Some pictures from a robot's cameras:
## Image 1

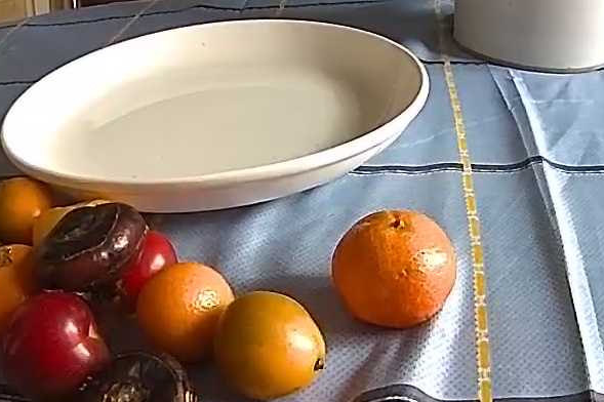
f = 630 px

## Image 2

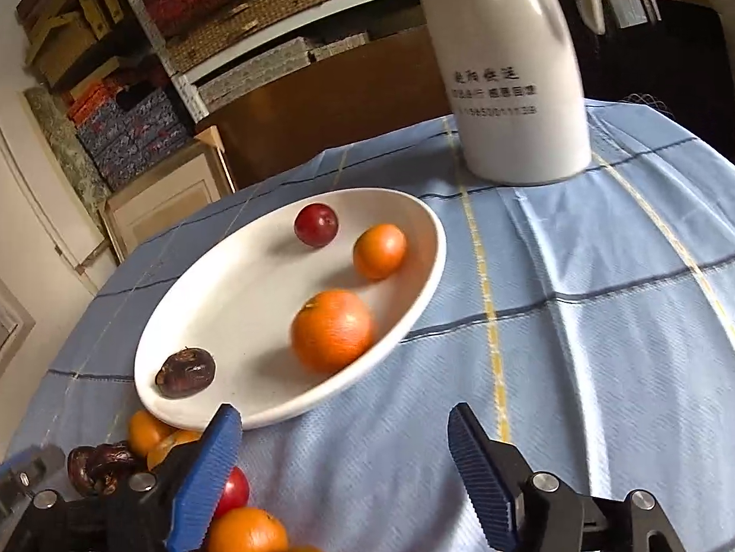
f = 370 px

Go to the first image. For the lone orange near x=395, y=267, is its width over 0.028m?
Yep.
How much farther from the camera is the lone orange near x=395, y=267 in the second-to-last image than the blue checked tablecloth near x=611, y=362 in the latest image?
0.071m.
